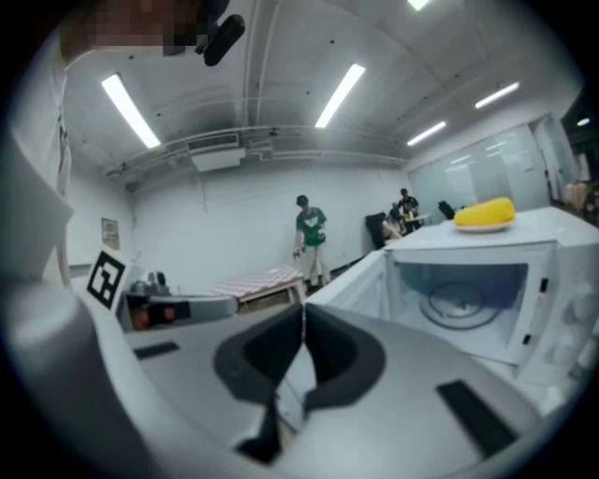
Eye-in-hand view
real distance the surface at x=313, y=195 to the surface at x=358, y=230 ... 5 feet
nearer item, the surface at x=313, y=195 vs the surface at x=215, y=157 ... The surface at x=215, y=157
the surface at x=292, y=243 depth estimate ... 10 feet
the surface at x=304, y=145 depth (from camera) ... 10 feet
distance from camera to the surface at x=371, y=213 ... 12 feet
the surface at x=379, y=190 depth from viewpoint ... 13 feet
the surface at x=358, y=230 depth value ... 12 feet
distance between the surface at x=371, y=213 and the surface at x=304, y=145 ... 8 feet
